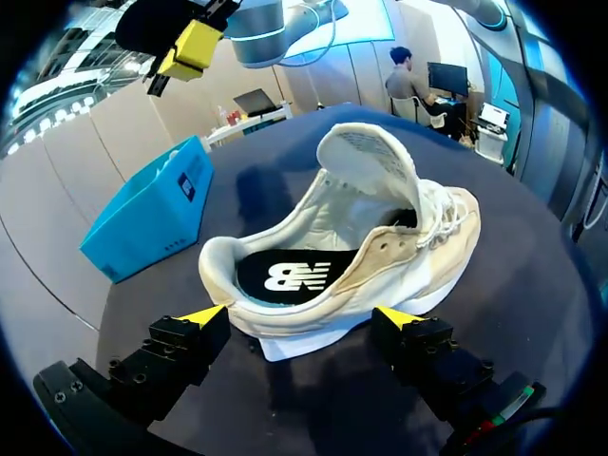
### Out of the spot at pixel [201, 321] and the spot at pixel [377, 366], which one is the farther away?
The spot at pixel [377, 366] is the farther one.

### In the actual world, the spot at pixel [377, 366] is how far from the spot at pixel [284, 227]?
Best guess: 15.0cm.

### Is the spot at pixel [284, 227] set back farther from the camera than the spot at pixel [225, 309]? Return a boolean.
True

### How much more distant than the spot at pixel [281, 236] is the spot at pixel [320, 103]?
Close to 161.0cm.

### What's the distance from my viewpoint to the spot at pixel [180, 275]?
Close to 28.9cm.

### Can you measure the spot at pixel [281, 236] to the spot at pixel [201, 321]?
Just about 10.4cm.

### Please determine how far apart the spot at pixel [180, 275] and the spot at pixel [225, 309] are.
About 25.1cm.

